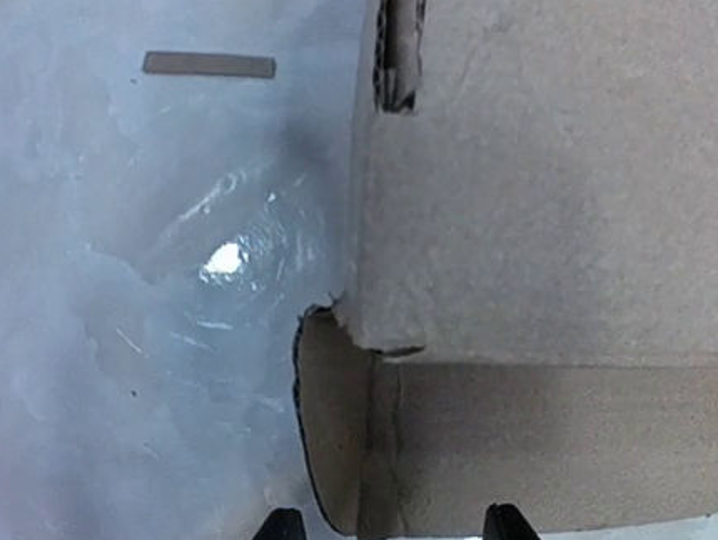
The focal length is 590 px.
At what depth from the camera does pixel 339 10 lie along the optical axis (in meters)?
0.12

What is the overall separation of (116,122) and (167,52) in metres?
0.02

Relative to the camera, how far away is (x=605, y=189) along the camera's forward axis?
0.08m

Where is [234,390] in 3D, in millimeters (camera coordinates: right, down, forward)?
(-27, 26, 124)

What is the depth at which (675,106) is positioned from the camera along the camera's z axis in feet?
0.26

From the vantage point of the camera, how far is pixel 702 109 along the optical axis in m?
0.08

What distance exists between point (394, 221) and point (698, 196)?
4.6 cm

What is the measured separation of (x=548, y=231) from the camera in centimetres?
7.7

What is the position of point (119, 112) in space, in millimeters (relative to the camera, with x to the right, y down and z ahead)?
(-54, -35, 122)

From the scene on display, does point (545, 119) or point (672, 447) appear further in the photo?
point (672, 447)

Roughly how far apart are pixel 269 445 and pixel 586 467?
7.3 cm

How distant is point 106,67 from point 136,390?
0.07 metres

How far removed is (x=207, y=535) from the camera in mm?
123

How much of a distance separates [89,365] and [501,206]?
3.77 inches

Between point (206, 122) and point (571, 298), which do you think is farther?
point (206, 122)

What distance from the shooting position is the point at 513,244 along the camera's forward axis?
77 millimetres

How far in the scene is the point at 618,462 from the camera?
0.417 ft

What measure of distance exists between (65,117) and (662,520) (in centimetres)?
17.6

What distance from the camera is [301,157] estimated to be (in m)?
0.12

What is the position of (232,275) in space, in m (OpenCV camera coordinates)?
(-0.027, 0.001, 0.123)
